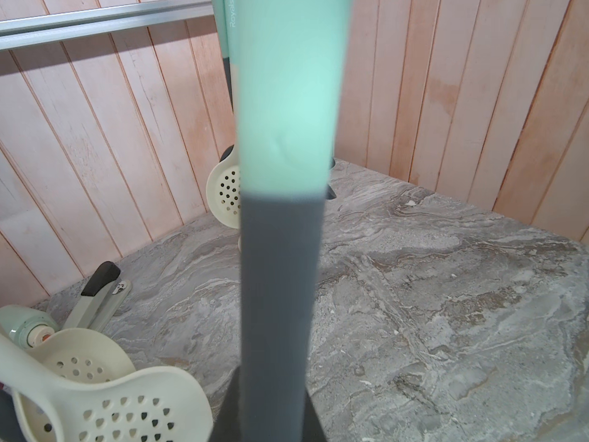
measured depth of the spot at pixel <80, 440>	6.6in
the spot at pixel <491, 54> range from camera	20.5in
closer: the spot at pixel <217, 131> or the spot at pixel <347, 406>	the spot at pixel <347, 406>
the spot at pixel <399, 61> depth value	24.8in
